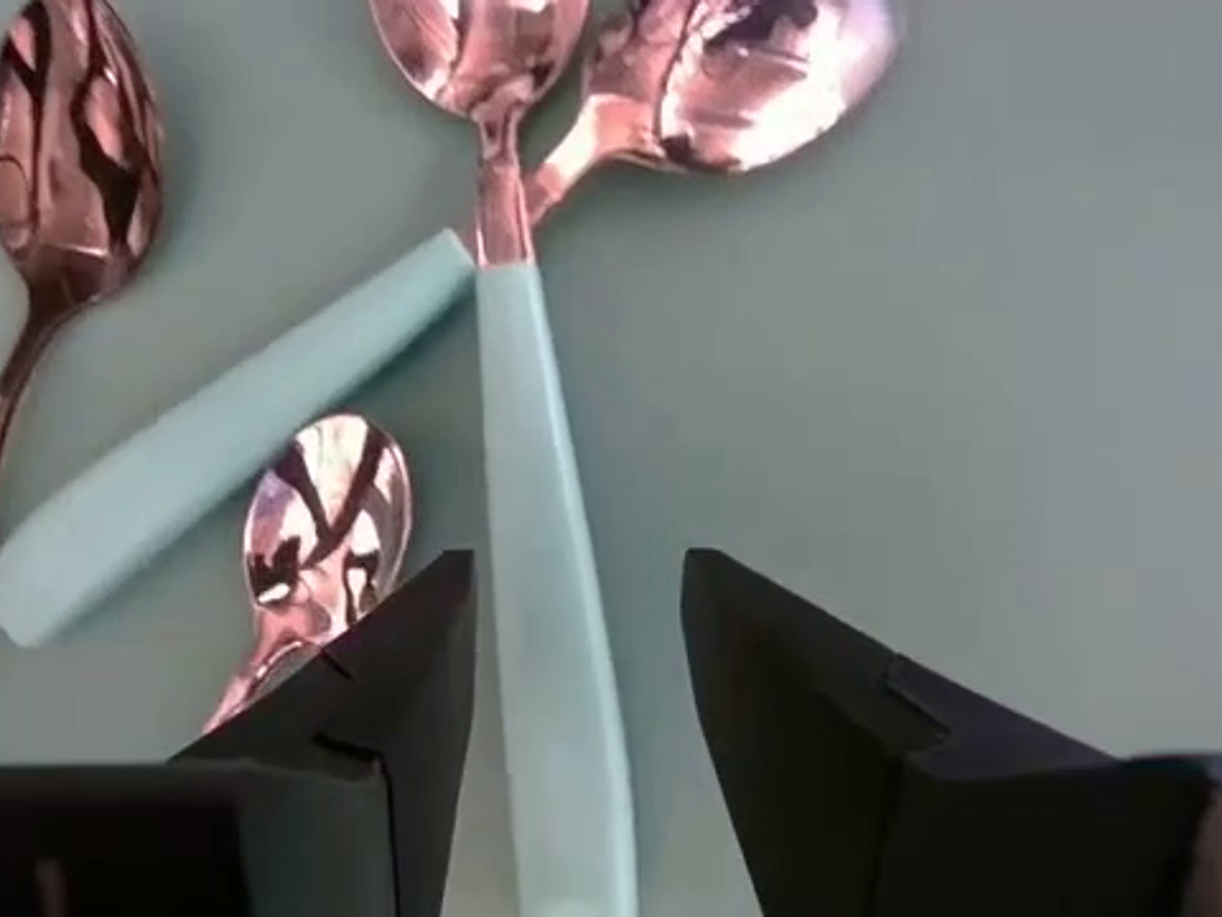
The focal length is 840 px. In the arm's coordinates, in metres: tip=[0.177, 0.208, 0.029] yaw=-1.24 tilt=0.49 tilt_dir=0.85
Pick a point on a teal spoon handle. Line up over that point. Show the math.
Teal spoon handle: at (538, 510)
Going straight down, the gripper lands at: (629, 579)
Gap right in the image ≈ -0.013 m
Gap up in the image ≈ 0.012 m
Image right, in the arm's axes = (cos(yaw), sin(yaw)) = (cos(-1.24), sin(-1.24)) = (0.325, -0.946)
Image up, in the arm's axes = (-sin(yaw), cos(yaw)) = (0.946, 0.325)
Move = gap right * image right + gap up * image up = -0.013 * (0.325, -0.946) + 0.012 * (0.946, 0.325) = (0.007, 0.016) m
Target = tip + move = (0.177, 0.208) + (0.007, 0.016) = (0.184, 0.224) m
Distance to move = sqrt(0.007^2 + 0.016^2) = 0.017 m
Lined up to begin with (within 0.02 m)? 0.017 < 0.02, so yes
